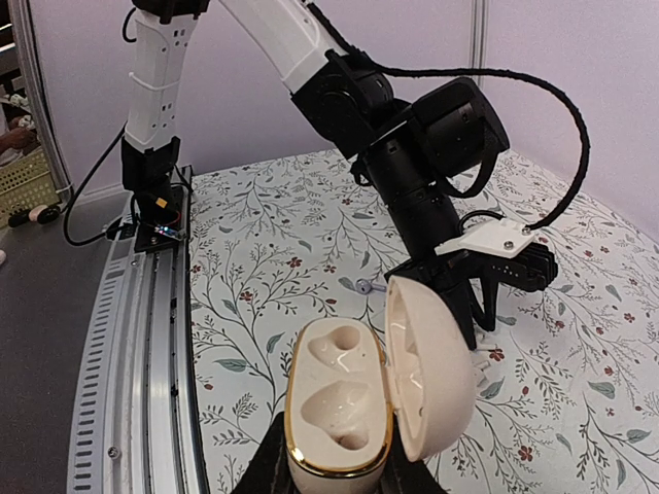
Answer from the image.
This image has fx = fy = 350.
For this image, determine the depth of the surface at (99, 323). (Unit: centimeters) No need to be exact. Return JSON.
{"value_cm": 35}
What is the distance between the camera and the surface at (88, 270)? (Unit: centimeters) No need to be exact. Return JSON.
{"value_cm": 43}
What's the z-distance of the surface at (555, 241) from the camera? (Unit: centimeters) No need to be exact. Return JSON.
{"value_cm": 44}
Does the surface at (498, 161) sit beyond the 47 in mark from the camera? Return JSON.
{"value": false}
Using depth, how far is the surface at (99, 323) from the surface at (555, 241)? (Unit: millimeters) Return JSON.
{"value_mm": 615}
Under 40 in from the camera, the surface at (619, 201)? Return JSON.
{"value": true}
